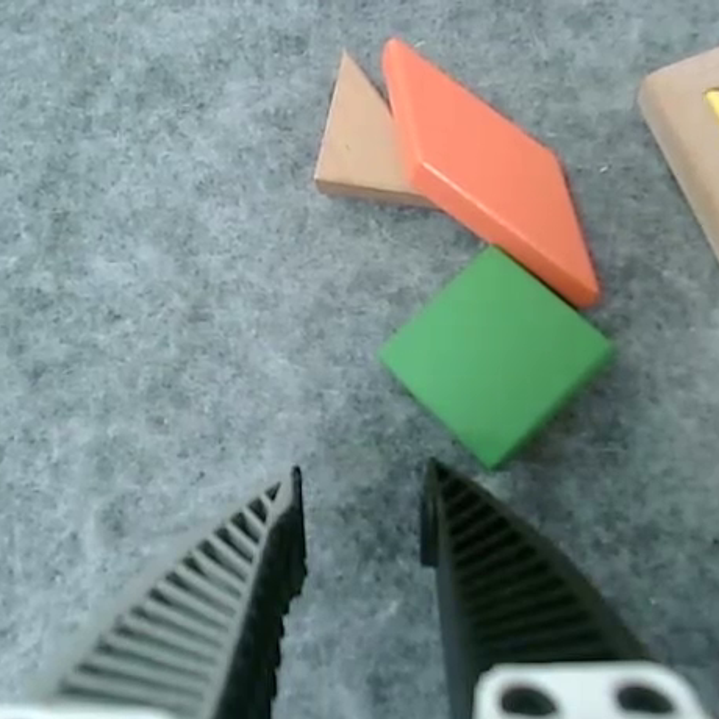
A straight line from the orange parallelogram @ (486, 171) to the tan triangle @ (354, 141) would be 31 millimetres long.
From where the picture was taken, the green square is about 136 millimetres away.
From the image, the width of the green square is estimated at 33 millimetres.
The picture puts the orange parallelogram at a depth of 147 millimetres.
